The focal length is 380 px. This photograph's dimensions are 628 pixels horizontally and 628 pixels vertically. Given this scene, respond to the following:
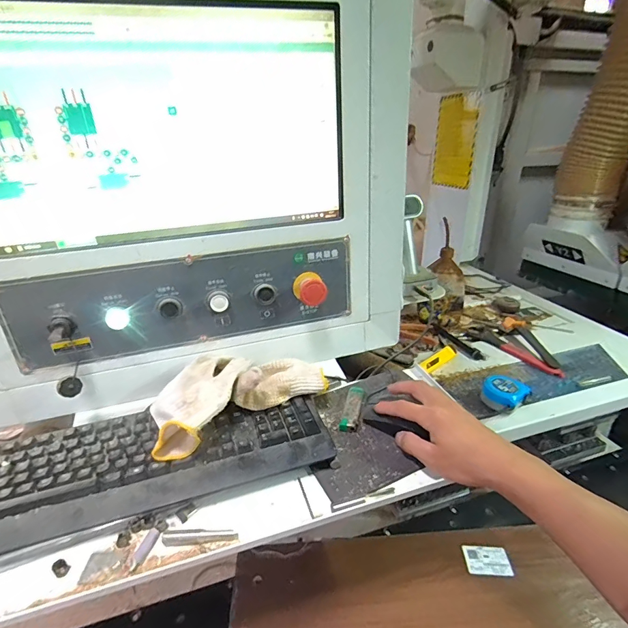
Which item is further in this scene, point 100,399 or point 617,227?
point 617,227

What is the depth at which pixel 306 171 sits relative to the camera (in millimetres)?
516

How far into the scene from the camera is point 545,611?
1.604 feet

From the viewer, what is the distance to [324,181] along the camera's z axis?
528mm

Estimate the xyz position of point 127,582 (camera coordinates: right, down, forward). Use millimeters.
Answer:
(-169, 243, 345)

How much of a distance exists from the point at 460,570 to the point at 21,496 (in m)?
0.562

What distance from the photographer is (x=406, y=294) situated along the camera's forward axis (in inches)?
27.19

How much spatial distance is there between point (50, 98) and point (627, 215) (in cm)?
129.5

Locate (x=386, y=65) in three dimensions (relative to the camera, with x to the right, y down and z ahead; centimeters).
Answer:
(9.2, -31.4, 48.3)

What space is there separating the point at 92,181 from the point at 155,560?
41.2 cm

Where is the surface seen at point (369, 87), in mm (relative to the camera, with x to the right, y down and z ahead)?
(72, -290, 490)

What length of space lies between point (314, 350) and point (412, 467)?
9.38 inches

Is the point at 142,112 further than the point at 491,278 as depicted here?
No

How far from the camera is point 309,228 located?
0.547 meters

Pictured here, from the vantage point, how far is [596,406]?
68.4 cm

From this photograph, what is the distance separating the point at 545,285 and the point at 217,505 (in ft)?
4.270

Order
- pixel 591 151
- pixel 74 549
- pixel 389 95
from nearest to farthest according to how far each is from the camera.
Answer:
pixel 74 549
pixel 389 95
pixel 591 151

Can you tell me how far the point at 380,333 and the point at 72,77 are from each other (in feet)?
1.695

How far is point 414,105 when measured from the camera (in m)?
2.271

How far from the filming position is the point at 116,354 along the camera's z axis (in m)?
0.518

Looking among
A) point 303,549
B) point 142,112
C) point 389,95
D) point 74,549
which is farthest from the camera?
point 303,549

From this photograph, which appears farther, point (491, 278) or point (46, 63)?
point (491, 278)

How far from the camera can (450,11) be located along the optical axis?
45.79 inches
